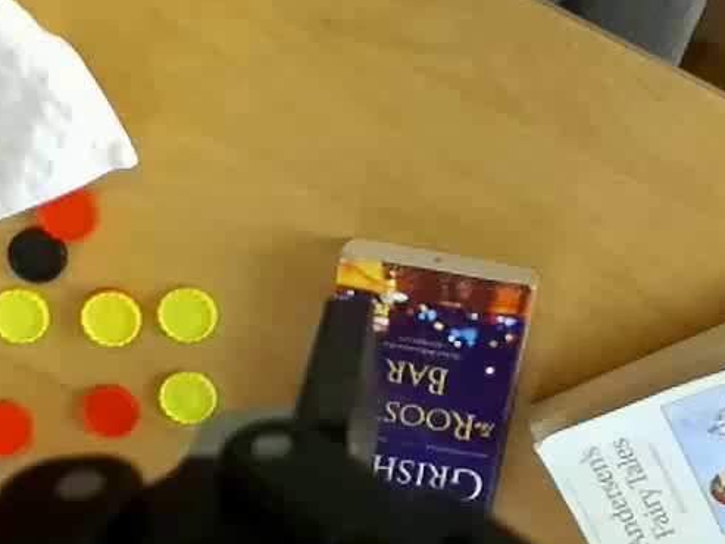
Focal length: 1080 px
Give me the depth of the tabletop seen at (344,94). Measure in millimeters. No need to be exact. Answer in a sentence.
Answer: Its depth is about 570 mm.
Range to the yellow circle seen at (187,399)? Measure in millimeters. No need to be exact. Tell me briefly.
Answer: About 644 mm from the camera.
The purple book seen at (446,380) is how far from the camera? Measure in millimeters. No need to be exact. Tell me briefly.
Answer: Roughly 591 mm.
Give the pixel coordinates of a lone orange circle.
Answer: (109,410)
